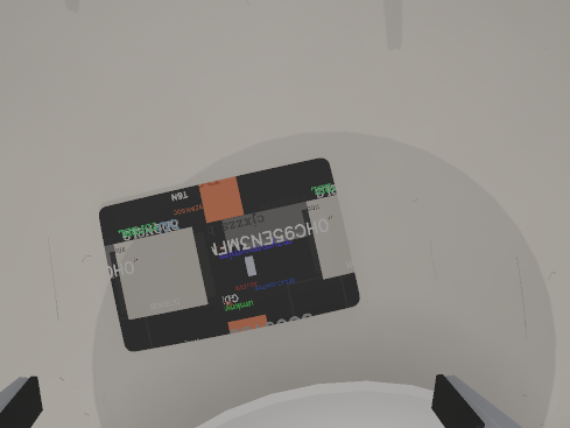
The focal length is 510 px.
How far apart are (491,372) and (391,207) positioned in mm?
74

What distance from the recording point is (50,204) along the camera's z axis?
0.18 m

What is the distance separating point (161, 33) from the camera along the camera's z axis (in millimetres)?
187

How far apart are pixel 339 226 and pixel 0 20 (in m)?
0.17

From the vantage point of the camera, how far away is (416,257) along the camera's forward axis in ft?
0.59

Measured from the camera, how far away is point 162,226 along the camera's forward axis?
0.586ft

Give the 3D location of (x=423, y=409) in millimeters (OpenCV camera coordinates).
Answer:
(44, 61, 149)

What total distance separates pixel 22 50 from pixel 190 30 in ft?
0.24

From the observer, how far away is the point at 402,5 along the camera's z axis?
191 mm

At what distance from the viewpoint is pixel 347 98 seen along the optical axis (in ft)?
0.61

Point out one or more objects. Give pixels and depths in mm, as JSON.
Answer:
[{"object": "card", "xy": [229, 255], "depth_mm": 178}]

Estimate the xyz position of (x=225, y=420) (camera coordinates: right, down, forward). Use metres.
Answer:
(-0.016, 0.060, 0.139)

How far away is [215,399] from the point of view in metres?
0.17

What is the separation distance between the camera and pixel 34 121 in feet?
0.60
